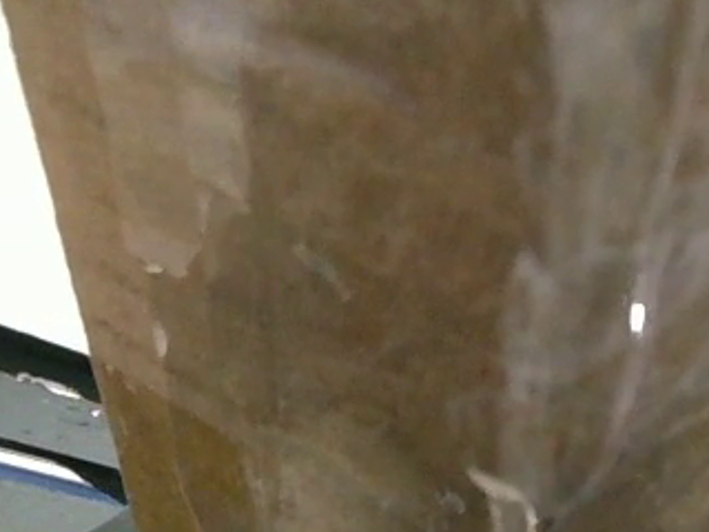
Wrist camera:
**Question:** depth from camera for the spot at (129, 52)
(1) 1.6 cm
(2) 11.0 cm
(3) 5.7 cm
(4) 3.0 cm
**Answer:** (3) 5.7 cm

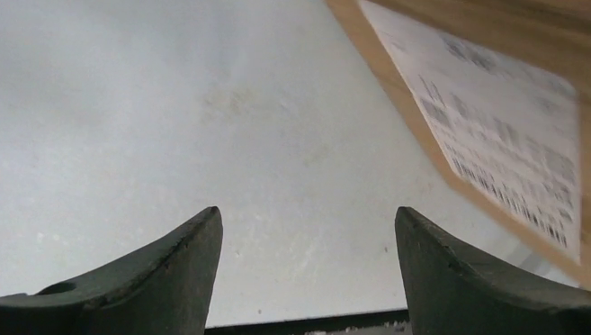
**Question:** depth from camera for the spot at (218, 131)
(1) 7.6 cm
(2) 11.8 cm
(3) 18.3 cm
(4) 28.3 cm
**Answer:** (3) 18.3 cm

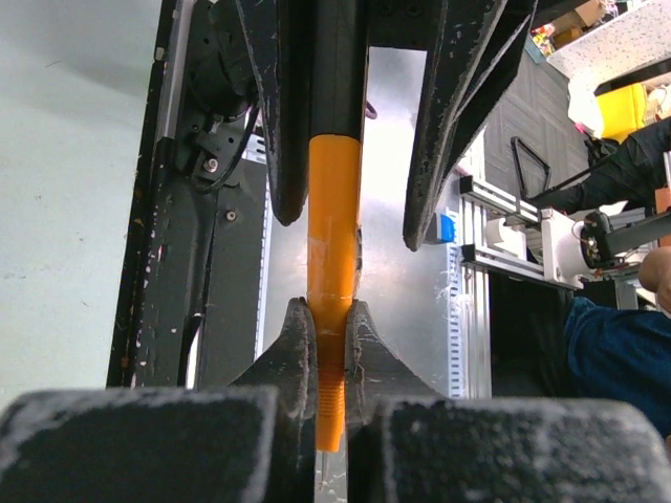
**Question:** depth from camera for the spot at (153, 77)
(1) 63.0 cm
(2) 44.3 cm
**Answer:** (2) 44.3 cm

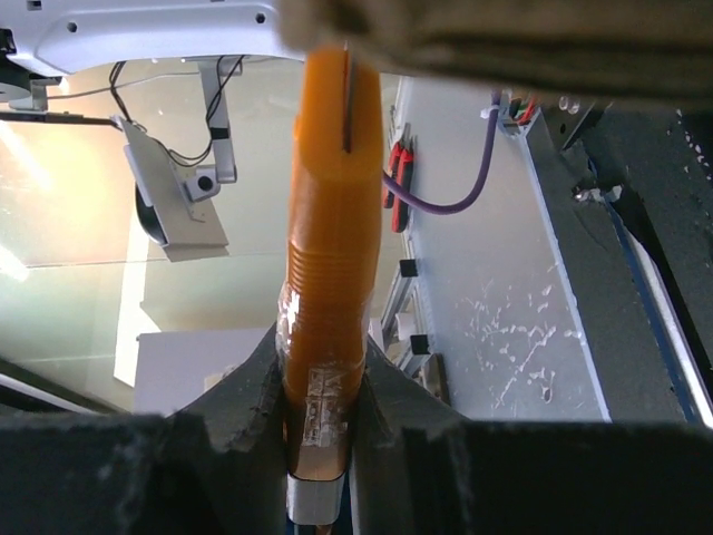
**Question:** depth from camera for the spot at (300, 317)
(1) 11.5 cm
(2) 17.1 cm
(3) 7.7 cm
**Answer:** (3) 7.7 cm

